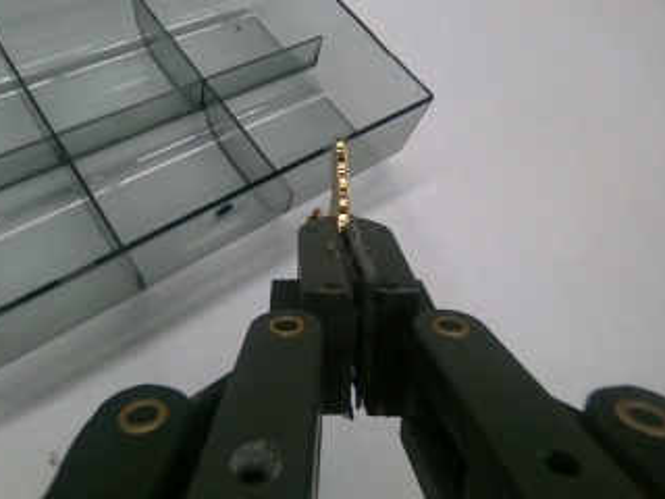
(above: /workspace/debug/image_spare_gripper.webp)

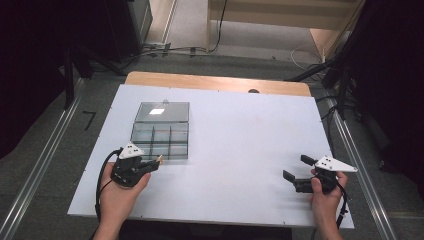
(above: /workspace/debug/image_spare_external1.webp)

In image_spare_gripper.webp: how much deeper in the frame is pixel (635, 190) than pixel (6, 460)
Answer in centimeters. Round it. Around 12cm.
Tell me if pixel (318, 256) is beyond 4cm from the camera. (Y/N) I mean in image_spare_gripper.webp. Y.
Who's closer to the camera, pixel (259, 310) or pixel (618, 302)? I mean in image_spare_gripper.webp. Pixel (259, 310).
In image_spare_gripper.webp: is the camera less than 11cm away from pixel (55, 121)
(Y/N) N.
